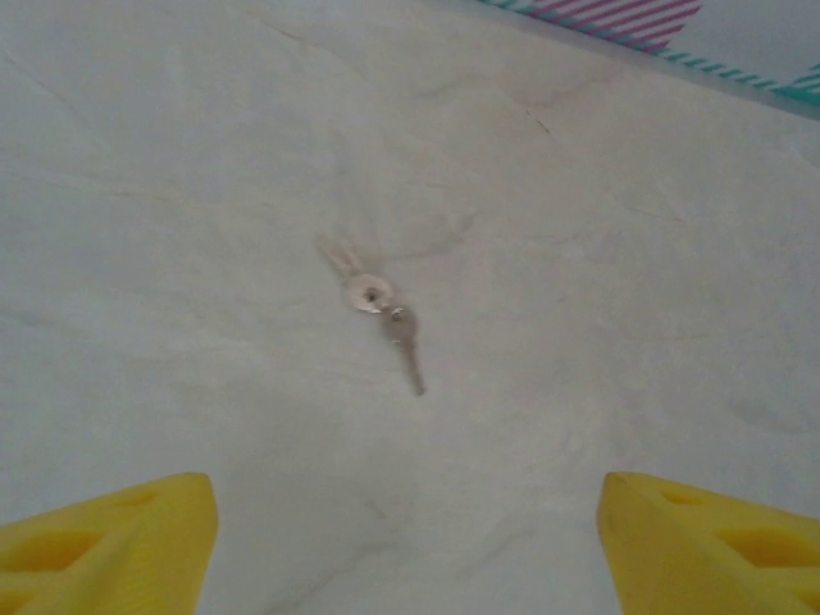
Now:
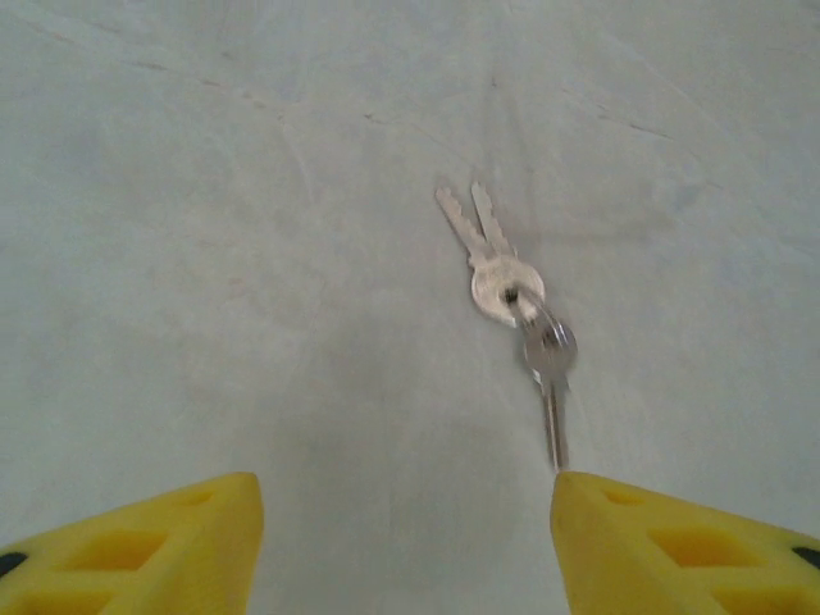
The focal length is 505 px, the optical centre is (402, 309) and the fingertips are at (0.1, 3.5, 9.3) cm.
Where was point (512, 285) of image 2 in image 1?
[370, 290]
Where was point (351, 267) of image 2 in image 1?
[271, 295]
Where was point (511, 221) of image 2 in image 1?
[365, 252]
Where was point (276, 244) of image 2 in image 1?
[223, 289]
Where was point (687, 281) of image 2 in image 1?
[477, 270]
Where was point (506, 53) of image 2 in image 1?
[345, 153]
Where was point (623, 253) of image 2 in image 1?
[436, 260]
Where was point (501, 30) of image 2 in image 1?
[340, 140]
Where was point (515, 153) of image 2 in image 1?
[361, 211]
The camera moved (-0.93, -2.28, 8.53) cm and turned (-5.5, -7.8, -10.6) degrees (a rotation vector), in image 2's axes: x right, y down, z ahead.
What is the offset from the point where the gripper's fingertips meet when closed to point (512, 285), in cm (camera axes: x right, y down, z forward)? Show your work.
Same point in image 1: (370, 290)
Lens distortion: small
With the camera's turn undone = (370, 290) rotated by (5.5, 7.8, 10.6) degrees = (447, 242)
Shift in x = 447 - 512 = -65 px
Pixels from centre = 447 - 402 = 45 px
Depth = (focal length * move right - pixels from centre * move ahead) / shift = (505 * (-0.93) - 45 * 8.53) / (-65) = (-469.65 - 383.85) / (-65) = -853.5 / (-65) = 13.1 cm
Right of the camera = (x - centre x) * depth / focal length = (512 - 402) * 13.1 / 505 = 2.9 cm
Down from the camera = (y - centre y) * depth / focal length = (285 - 309) * 13.1 / 505 = -0.6 cm
Offset = (right, down, depth) - fingertips = (2.9, -0.6, 13.1) - (0.1, 3.5, 9.3) = (2.8, -4.1, 3.8) cm
Would closing now pinch that exact spot? no
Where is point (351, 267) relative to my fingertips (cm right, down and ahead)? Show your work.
Same point in image 1: (271, 295)
Lens distortion: small
With the camera's turn undone = (271, 295) rotated by (5.5, 7.8, 10.6) degrees = (350, 230)
Shift in y = 230 - 267 = -37 px
Pixels from centre = 230 - 309 = -79 px
Depth = (focal length * move down - pixels from centre * move ahead) / shift = (505 * (-2.28) - (-79) * 8.53) / (-37) = (-1151.4 - (-673.87)) / (-37) = -477.53 / (-37) = 12.9 cm
Right of the camera = (x - centre x) * depth / focal length = (351 - 402) * 12.9 / 505 = -1.3 cm
Down from the camera = (y - centre y) * depth / focal length = (267 - 309) * 12.9 / 505 = -1.1 cm
Offset = (right, down, depth) - fingertips = (-1.3, -1.1, 12.9) - (0.1, 3.5, 9.3) = (-1.4, -4.6, 3.6) cm
Would closing now pinch that exact spot? no
